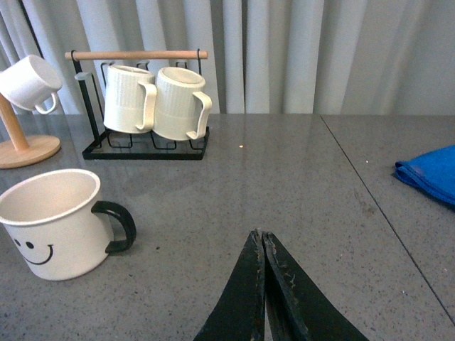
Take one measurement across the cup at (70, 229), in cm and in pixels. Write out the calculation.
True size ≈ 12.0 cm
Edges: (40, 174), (93, 269)
Size in pixels = sqrt((93 - 40)^2 + (269 - 174)^2) = 109 px
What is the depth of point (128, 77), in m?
0.44
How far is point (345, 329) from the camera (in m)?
0.06
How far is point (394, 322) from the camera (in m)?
0.25
